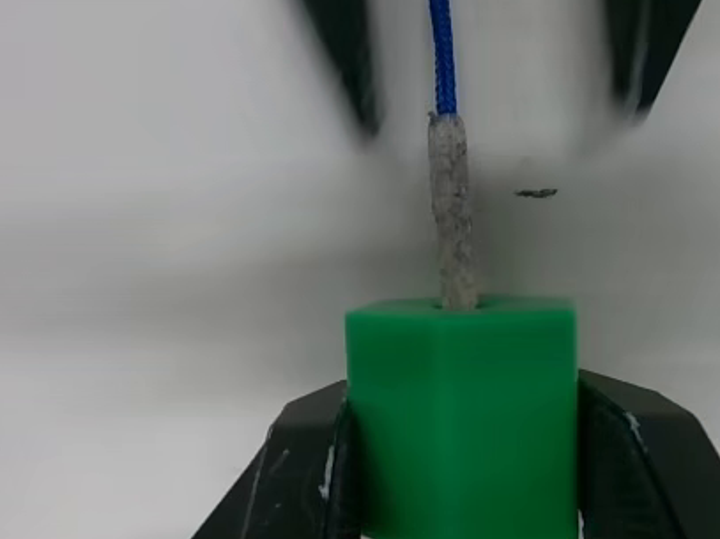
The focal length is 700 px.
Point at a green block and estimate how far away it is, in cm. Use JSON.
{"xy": [460, 396], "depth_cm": 7.8}
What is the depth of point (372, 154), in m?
0.104
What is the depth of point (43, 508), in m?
0.113
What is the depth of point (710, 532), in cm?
6.2
